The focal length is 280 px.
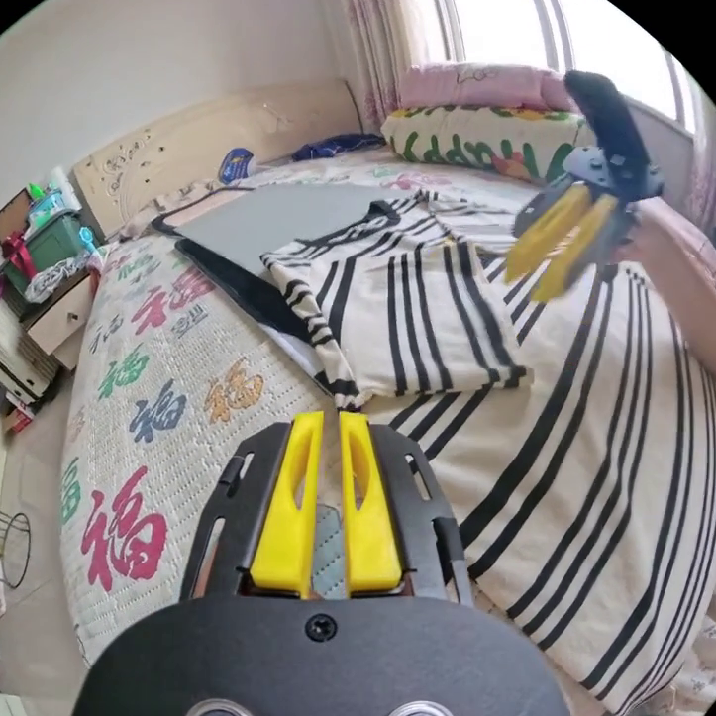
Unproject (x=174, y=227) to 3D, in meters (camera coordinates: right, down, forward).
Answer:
(-0.793, -0.628, 1.028)

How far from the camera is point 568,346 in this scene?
0.848 ft

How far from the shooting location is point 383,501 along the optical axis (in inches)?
2.98

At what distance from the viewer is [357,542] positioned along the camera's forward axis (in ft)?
0.205

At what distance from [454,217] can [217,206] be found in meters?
1.065

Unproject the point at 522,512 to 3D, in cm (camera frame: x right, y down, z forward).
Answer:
(12.3, 10.5, 16.2)

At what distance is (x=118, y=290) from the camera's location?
67.0cm

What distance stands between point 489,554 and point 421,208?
624 millimetres

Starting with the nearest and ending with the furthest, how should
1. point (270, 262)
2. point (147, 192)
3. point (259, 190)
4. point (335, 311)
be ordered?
point (335, 311) → point (270, 262) → point (259, 190) → point (147, 192)

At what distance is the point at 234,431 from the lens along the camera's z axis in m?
0.249

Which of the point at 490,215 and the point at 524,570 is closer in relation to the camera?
the point at 524,570

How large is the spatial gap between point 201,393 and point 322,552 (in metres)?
0.225

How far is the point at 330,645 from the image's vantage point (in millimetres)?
33

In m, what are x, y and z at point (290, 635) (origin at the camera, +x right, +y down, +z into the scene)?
(-0.012, 0.051, 0.034)

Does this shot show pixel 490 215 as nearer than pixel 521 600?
No

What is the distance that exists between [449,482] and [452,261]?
0.279 m

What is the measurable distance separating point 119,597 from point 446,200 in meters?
0.812

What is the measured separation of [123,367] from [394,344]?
0.445m

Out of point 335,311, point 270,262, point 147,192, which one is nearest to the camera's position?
point 335,311

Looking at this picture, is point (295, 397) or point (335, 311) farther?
point (335, 311)

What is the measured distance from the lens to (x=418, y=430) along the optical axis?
22.2cm

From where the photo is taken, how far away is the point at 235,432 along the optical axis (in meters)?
0.248

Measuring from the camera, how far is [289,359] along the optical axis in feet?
0.996
